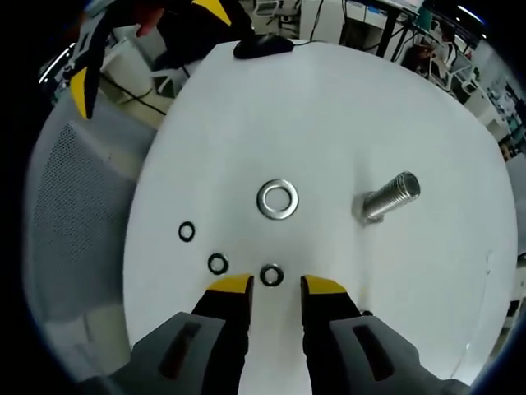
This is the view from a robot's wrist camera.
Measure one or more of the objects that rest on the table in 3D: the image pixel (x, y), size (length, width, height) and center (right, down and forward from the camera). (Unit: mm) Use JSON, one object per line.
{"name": "silver metal bolt", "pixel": [404, 188], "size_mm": [22, 19, 65], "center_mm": [87, 4, 106]}

